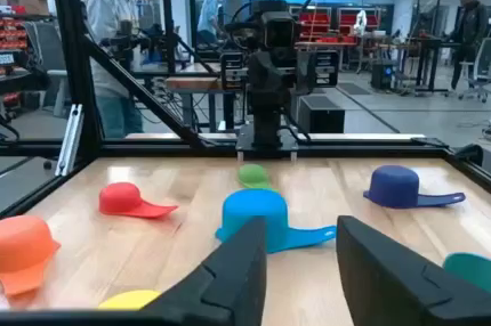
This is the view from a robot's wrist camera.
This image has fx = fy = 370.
gripper to the orange cup at (18, 246) move?? left right up down fwd back
(Unit: cm) Roughly is fine. Write numbers in words. -> left twenty-seven centimetres / down fifteen centimetres / forward twenty-three centimetres
I need the distance between the fingertips and the light blue cup at (250, 203). (Unit: cm) Roughly is fine. Write numbers in words. -> thirty-three centimetres
